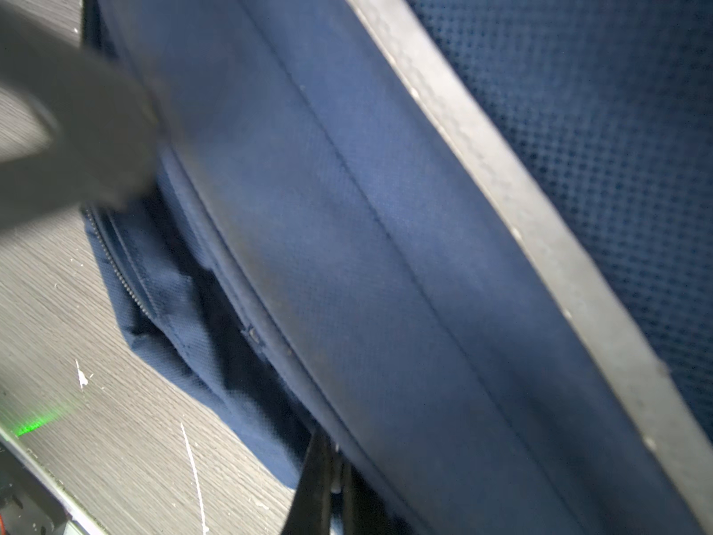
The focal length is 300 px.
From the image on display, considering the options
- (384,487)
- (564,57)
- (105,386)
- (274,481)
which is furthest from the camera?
(105,386)

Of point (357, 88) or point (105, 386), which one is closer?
point (357, 88)

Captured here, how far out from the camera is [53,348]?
223mm

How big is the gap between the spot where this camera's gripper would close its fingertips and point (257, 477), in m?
0.127

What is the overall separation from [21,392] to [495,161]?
15.06 inches

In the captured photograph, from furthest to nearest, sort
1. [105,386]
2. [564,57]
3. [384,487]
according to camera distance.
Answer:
1. [105,386]
2. [384,487]
3. [564,57]

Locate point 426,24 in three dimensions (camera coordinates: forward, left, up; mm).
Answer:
(55, -12, 41)

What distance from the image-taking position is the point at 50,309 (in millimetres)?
219

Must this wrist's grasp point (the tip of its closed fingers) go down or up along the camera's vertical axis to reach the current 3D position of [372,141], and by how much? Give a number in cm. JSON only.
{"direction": "up", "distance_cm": 7.5}

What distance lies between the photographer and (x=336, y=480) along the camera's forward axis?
74mm

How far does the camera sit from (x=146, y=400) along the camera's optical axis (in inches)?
7.96

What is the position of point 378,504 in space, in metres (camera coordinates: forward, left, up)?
(0.063, -0.004, -0.047)

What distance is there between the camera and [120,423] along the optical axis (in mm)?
212

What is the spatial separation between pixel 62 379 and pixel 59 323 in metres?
0.043

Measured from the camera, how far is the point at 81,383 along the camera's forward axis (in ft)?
0.716

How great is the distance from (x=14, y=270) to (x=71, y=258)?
0.072 metres

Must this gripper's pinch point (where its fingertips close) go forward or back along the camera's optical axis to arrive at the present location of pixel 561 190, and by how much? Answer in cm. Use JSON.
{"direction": "back", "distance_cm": 3.5}

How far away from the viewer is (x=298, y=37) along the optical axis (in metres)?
0.060

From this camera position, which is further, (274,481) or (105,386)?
(105,386)

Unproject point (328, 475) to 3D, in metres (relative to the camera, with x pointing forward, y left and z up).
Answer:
(0.072, 0.007, -0.047)

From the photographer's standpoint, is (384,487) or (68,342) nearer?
(384,487)

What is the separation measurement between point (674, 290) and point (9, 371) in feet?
1.353

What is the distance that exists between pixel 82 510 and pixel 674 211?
387 millimetres

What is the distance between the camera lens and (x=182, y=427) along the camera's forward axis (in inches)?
7.71

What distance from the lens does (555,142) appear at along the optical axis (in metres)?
0.057

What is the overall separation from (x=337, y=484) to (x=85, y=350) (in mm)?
245

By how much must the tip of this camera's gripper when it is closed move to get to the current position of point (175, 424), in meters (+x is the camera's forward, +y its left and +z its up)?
(0.103, 0.117, -0.049)
